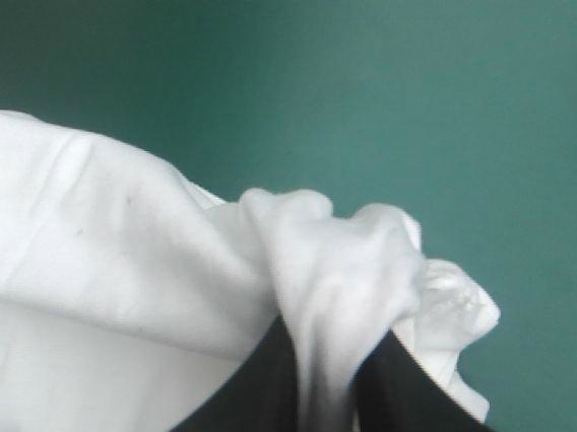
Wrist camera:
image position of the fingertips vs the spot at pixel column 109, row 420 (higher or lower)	higher
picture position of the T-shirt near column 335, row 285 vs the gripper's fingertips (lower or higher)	higher
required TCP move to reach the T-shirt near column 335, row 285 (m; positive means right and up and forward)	0.001, 0.023, -0.009
